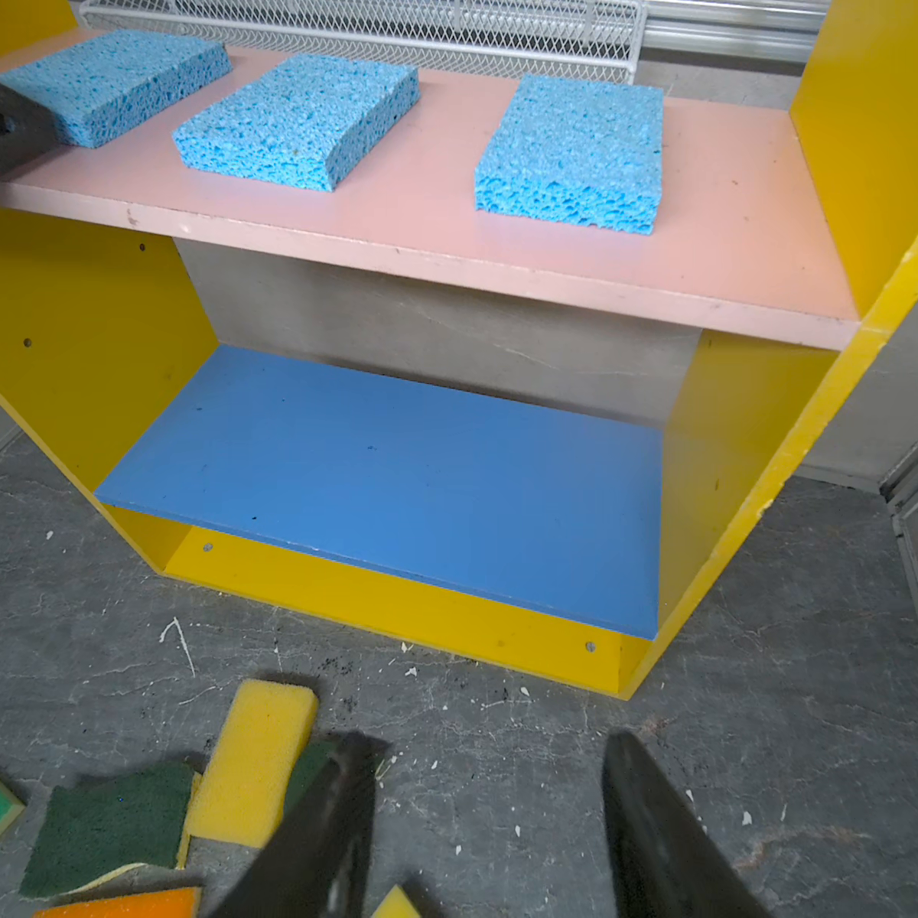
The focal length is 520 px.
For moving the blue board seen at (x=483, y=495) to the plain yellow rectangular foam sponge seen at (x=269, y=721), state the direction in the image: up or down. -> down
For moving the blue board seen at (x=483, y=495) to the dark-green sponge seen at (x=116, y=824), state the direction in the image: up or down. -> down
For the blue board seen at (x=483, y=495) to end up at the plain yellow rectangular foam sponge seen at (x=269, y=721), does it shift right or left? -> left
The dark-green sponge seen at (x=116, y=824) stays where it is. Does the plain yellow rectangular foam sponge seen at (x=269, y=721) need to be moved left or right to reach it? -> left
Is the plain yellow rectangular foam sponge seen at (x=269, y=721) slimmer than 20 centimetres? Answer yes or no. -> yes
